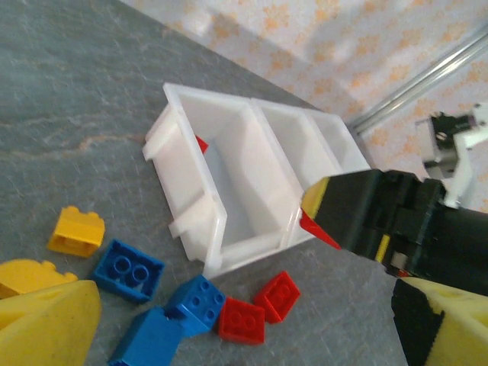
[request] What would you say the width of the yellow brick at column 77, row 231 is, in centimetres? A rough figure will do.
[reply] about 3 centimetres
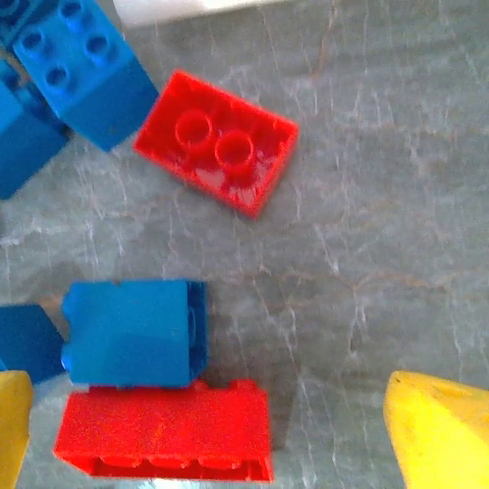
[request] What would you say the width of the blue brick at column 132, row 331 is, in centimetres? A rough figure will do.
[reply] about 3 centimetres
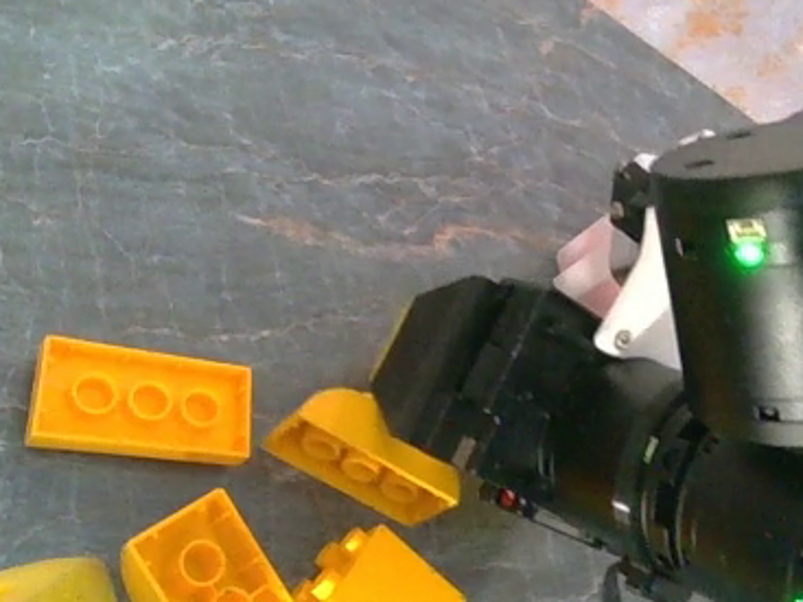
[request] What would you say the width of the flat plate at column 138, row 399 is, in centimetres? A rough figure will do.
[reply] about 3 centimetres
